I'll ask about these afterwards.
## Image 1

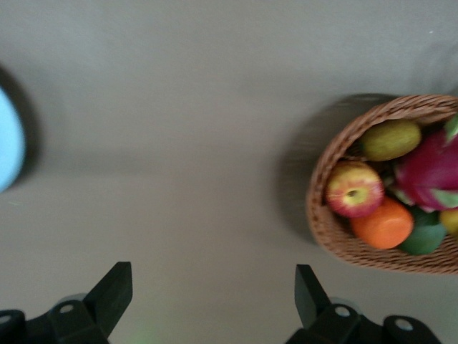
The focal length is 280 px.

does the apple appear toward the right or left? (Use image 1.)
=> right
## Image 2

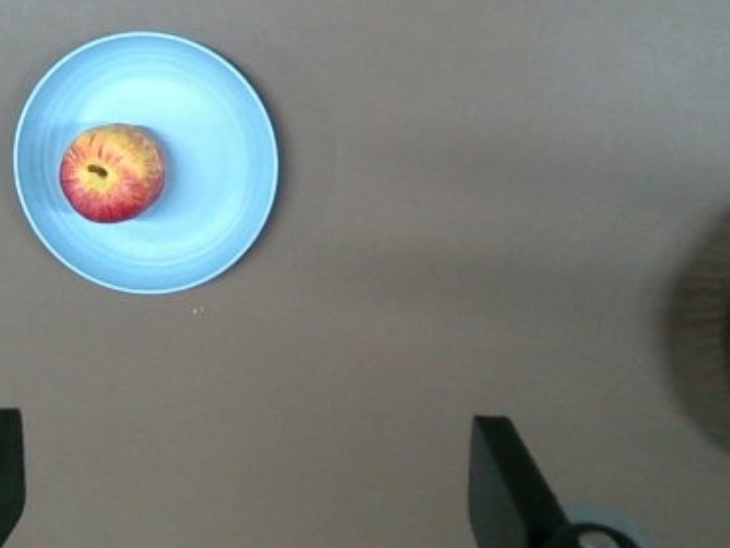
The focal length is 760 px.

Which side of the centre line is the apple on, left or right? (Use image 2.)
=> left
